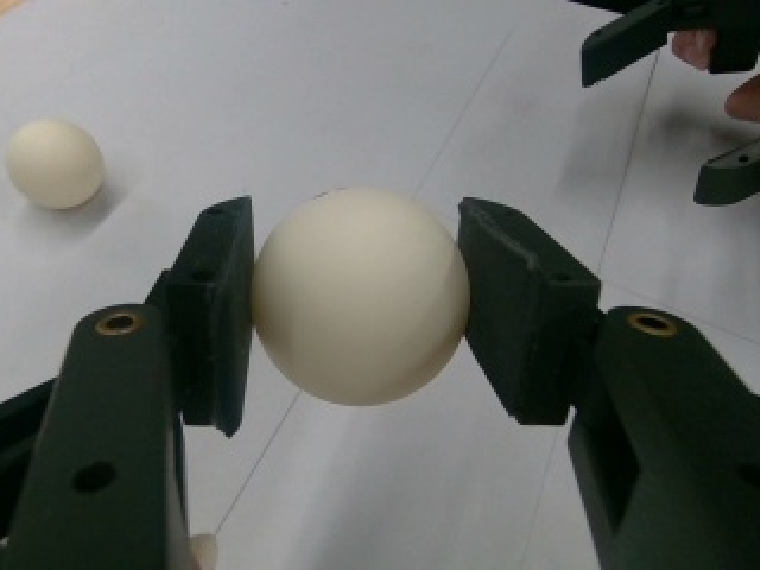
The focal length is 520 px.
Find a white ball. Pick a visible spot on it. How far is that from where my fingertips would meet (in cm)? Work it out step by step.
Where the fingertips would meet: pixel (345, 262), depth: about 10.8 cm
White ball: pixel (359, 271), depth: about 9.7 cm
Ahead = object depth - fingertip depth = 9.7 - 10.8 = -1.1 cm
Right of the fingertips: about 0.2 cm
Down from the fingertips: about 0.2 cm
Distance = sqrt(ahead^2 + right^2 + down^2) = sqrt((-1.1)^2 + 0.2^2 + 0.2^2) = 1.1 cm
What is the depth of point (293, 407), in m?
0.192
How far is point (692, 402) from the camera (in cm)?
6.1
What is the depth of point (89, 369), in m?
0.067
